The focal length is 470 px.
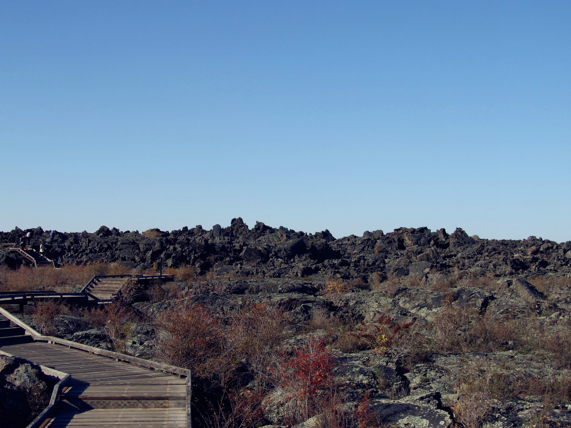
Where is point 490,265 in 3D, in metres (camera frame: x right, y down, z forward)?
(12.14, 3.08, 27.61)

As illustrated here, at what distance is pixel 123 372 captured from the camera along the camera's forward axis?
10.2 metres

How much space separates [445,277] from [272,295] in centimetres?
986

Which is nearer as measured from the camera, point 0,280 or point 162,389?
point 162,389

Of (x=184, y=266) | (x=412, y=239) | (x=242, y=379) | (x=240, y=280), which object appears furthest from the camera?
(x=412, y=239)

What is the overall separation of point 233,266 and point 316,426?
24902 millimetres

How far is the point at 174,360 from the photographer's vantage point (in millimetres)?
11711

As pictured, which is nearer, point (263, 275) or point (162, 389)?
point (162, 389)

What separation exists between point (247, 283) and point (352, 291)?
5649 mm

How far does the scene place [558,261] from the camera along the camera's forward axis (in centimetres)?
2836

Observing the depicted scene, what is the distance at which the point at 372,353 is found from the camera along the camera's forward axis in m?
13.0

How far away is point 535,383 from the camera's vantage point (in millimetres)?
9688

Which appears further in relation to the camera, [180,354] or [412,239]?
[412,239]

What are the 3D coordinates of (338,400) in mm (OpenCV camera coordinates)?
(1029, 3616, 9031)

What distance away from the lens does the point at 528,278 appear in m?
23.9

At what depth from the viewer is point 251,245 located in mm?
36781

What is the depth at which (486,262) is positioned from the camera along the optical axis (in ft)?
95.4

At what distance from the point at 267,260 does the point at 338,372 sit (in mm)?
23486

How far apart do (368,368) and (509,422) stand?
3.81 meters

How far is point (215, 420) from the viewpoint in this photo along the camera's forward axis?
9.82 m

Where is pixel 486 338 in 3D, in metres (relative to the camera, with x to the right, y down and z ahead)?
(6.11, 3.77, 14.14)

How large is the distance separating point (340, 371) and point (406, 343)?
3.01 meters

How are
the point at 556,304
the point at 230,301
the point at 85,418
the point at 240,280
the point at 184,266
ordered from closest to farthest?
the point at 85,418 < the point at 556,304 < the point at 230,301 < the point at 240,280 < the point at 184,266
